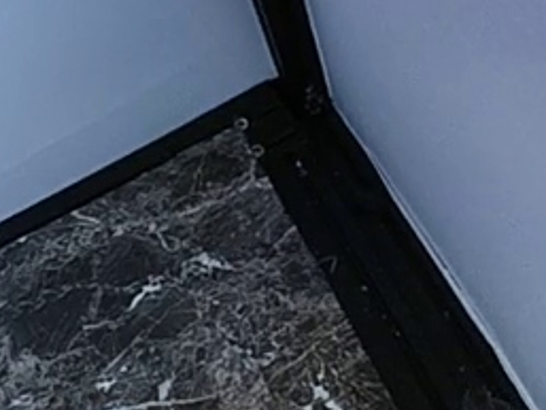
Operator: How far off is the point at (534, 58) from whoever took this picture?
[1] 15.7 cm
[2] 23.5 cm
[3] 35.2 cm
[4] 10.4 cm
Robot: 2
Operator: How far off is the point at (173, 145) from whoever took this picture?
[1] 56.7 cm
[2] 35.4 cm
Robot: 1
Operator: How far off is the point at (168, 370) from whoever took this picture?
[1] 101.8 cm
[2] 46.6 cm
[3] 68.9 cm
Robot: 2
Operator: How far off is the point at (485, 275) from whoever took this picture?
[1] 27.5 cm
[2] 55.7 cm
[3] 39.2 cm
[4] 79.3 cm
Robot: 3
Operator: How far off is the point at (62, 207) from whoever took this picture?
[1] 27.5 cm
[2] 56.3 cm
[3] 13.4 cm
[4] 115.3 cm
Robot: 2
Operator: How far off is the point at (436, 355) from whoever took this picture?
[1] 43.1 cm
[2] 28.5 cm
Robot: 1
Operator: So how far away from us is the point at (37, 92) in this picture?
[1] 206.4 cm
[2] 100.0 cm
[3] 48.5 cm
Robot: 3
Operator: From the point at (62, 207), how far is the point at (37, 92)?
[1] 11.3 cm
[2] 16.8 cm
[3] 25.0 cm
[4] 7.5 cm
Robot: 1
